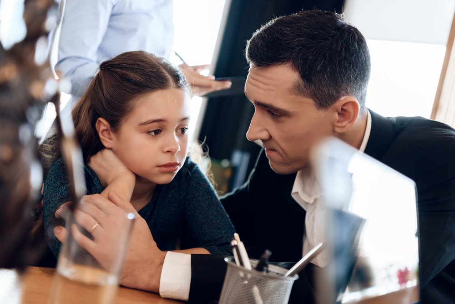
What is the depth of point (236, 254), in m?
1.30
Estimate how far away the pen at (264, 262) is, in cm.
127.0
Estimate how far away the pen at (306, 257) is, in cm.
128.8
